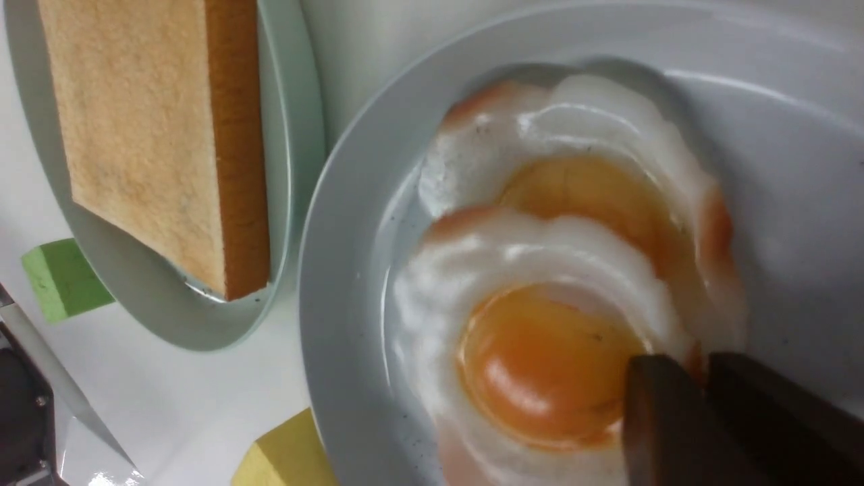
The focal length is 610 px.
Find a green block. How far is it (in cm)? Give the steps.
Location: (70, 291)
Endpoints: (51, 242), (81, 313)
Apparent size = √((81 − 51)² + (313 − 242)²) = 77 px
Physical size ≈ 3.4 cm
Depth = focal length × physical size ÷ apparent size = 610 × 3.4 ÷ 77 = 26.9 cm
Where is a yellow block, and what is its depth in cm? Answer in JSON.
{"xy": [286, 457], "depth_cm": 19.5}
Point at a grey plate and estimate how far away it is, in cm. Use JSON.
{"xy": [763, 73], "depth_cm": 10.5}
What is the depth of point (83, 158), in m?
0.254
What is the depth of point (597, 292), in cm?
12.3
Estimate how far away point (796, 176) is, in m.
0.109
